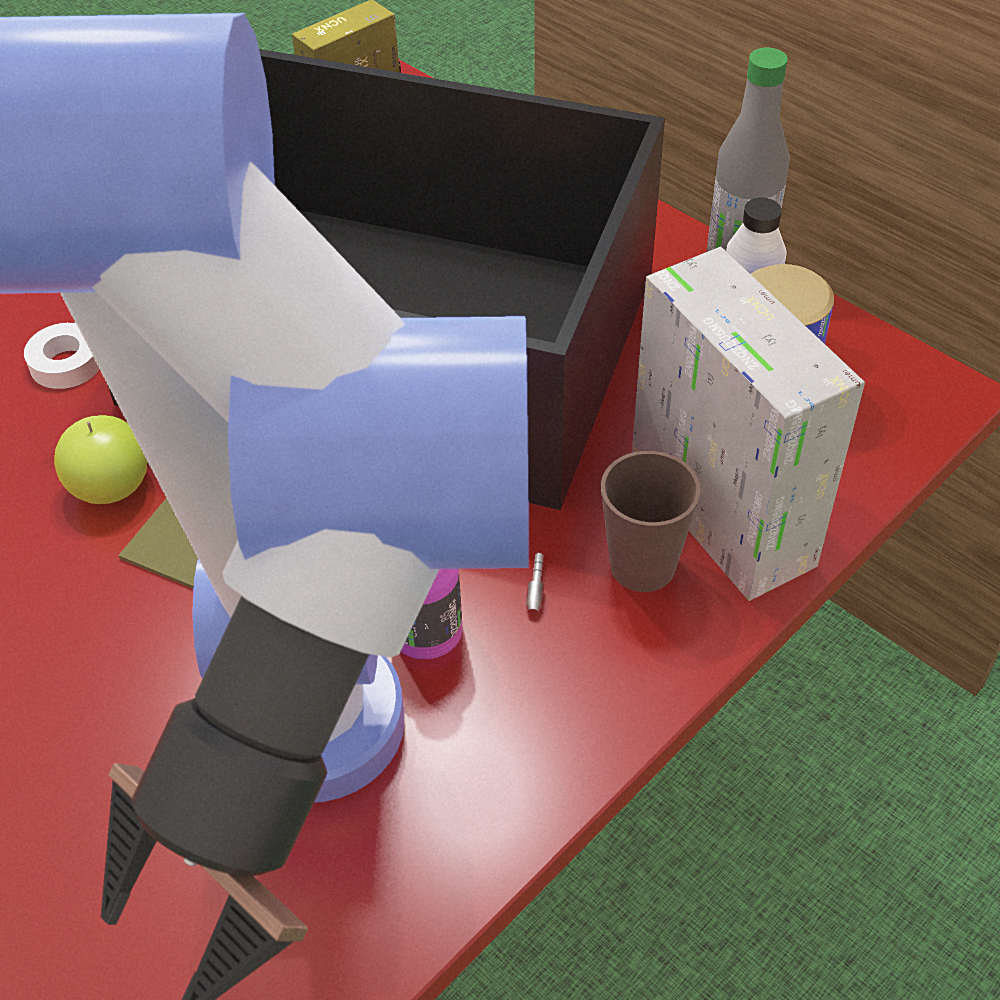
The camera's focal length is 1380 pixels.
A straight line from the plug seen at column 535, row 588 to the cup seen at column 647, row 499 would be 109 millimeters long.
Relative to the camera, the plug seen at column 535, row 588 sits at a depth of 1032 millimeters.
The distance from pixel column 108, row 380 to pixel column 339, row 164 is 761 millimeters.
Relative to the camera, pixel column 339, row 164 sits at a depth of 1288 millimeters.
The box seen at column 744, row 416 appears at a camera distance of 931 millimeters.
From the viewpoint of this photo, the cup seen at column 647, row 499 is 1041 millimeters away.
